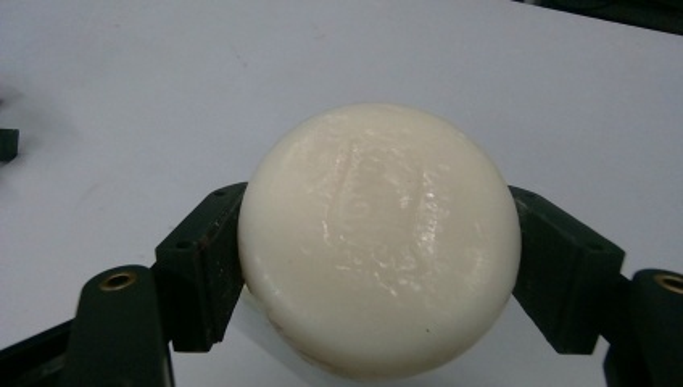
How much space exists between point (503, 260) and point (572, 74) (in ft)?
0.840

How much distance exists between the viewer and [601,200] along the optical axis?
0.659ft

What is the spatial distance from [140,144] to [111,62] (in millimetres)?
117

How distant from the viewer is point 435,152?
3.17 inches

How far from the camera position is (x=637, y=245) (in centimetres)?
18.5

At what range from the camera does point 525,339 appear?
16.4 centimetres

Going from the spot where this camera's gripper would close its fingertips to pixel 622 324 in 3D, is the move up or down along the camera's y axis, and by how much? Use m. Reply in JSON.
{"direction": "down", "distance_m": 0.017}

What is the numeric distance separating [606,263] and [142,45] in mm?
376

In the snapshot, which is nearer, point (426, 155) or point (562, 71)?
point (426, 155)

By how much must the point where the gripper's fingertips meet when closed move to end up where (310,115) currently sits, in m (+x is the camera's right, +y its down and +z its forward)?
(-0.031, -0.063, 0.144)

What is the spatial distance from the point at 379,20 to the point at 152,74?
0.204 meters

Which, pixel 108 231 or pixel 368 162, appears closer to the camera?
pixel 368 162

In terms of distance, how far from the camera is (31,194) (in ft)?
0.769

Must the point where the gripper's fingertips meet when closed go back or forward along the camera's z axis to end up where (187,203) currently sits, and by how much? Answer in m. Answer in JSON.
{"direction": "forward", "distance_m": 0.108}

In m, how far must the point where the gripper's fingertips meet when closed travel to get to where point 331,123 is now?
0.037

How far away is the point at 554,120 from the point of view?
9.31 inches

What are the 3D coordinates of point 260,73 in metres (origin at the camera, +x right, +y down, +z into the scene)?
(-0.066, -0.098, 0.286)

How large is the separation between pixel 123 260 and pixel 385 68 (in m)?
0.226

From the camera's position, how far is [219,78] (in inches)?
11.31

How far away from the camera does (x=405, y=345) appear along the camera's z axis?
2.60 inches

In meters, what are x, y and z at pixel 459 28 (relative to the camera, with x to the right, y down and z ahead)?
(0.103, -0.143, 0.301)

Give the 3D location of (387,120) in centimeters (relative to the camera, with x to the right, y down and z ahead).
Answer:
(1.1, -1.8, 8.6)

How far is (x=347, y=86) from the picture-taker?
0.271 metres

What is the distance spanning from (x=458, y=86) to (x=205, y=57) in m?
0.214

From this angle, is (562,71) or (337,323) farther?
(562,71)

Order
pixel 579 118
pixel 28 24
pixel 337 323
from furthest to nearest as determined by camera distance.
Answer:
pixel 28 24
pixel 579 118
pixel 337 323

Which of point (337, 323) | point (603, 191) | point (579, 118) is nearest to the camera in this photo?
point (337, 323)
